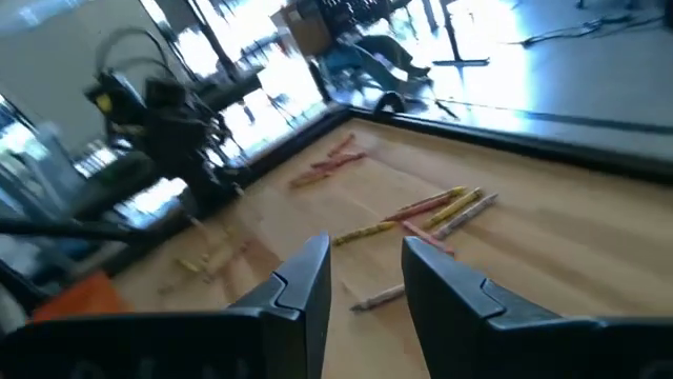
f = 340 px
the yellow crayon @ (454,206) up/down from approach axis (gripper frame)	Down: 0.104 m.
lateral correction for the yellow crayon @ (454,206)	Right.
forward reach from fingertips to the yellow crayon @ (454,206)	0.275 m.
